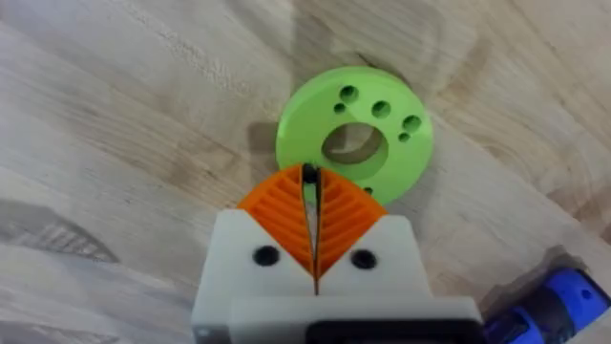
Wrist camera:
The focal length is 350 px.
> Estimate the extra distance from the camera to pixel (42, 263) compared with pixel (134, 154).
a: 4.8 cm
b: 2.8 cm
a
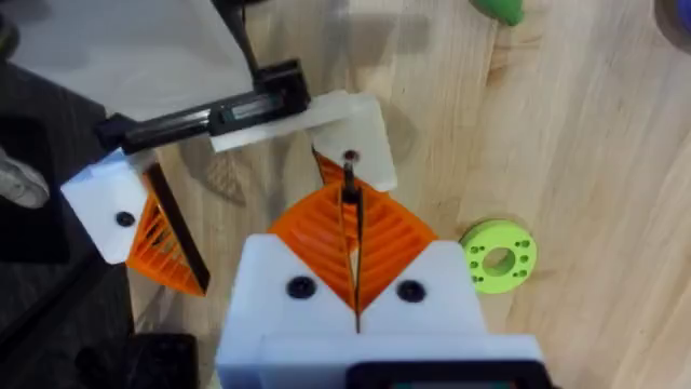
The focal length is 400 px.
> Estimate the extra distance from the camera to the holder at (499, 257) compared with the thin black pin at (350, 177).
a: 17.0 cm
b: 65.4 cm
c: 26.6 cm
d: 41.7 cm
c
